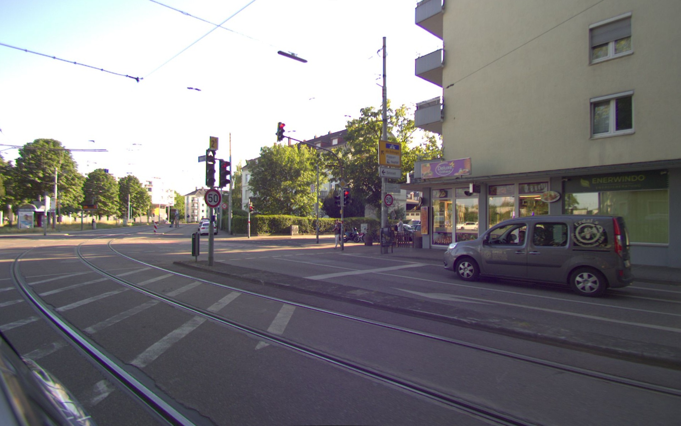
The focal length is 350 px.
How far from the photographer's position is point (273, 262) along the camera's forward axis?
12.9 metres

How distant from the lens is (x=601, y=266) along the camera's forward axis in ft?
24.7

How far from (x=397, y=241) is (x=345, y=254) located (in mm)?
4524

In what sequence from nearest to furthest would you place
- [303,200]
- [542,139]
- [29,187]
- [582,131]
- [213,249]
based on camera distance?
[582,131], [542,139], [213,249], [303,200], [29,187]

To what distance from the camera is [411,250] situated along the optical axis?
58.1 ft

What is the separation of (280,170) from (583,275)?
34095 millimetres

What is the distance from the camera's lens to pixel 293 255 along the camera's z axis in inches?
618

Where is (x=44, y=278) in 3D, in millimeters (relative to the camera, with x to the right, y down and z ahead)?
(-7199, 1597, 8769)

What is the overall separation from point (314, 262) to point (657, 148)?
12.1 meters

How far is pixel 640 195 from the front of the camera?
1263 centimetres

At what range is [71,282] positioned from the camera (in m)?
8.10

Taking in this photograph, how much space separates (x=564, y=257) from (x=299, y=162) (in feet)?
113

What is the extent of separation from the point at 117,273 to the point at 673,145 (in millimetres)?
17436

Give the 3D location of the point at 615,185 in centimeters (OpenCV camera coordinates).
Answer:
(1006, -91, 1269)

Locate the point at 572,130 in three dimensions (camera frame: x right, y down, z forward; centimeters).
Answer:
(914, -303, 1363)

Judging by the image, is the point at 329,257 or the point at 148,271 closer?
the point at 148,271

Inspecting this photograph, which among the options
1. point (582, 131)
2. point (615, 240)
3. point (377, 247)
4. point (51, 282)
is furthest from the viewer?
point (377, 247)

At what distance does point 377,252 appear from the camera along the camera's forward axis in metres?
18.2

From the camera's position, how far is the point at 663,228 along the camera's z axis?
1211cm

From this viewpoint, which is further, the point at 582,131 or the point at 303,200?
the point at 303,200

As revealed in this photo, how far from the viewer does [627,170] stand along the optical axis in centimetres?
1247

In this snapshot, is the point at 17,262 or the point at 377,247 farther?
the point at 377,247

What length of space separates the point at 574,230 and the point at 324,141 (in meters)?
54.3
